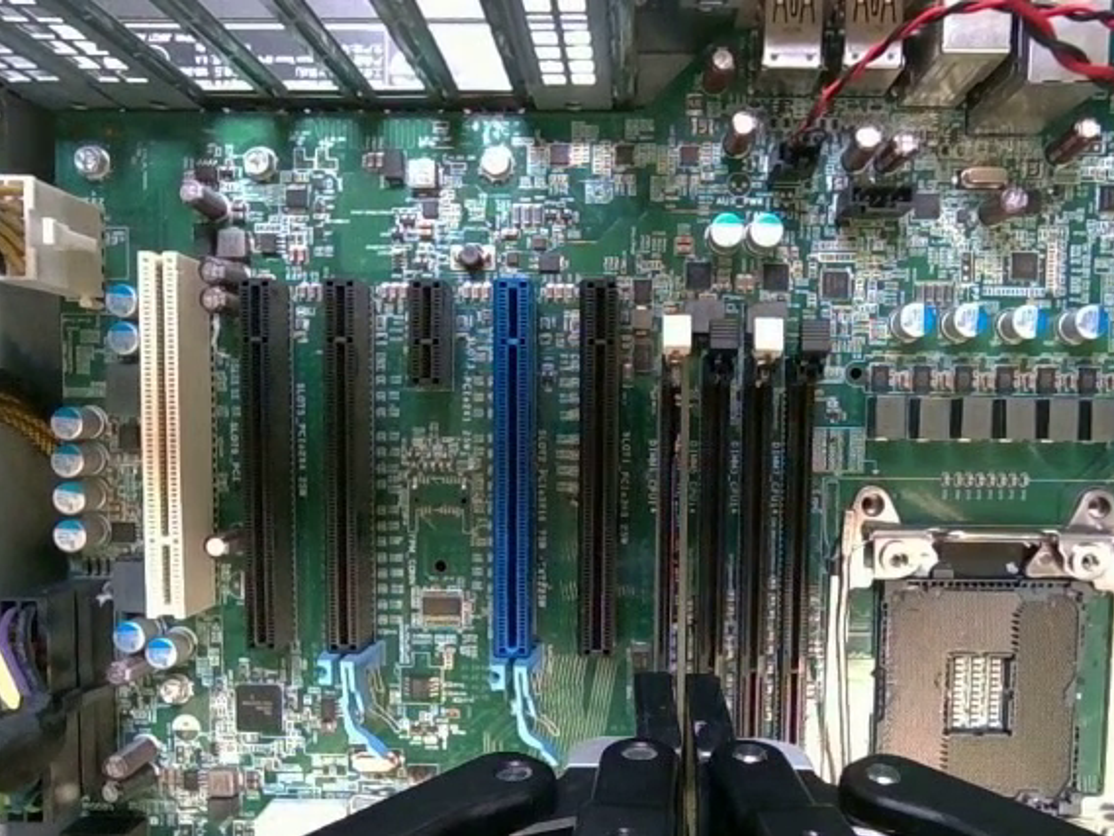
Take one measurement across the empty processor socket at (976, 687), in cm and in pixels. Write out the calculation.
Real span ≈ 4.9 cm
Endpoints: (879, 685), (1073, 690)
Apparent span = sqrt((1073 - 879)^2 + (690 - 685)^2) = 194 px
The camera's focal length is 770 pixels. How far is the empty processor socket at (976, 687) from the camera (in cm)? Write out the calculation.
Distance = focal length * real span / apparent span = 770 * 4.9 / 194 = 19.4 cm
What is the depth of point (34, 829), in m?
0.191
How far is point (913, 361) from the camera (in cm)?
18.9
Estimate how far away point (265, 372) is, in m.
0.185
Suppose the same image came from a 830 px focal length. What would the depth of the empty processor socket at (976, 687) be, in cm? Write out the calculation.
Distance = focal length * real span / apparent span = 830 * 4.9 / 194 = 21.0 cm
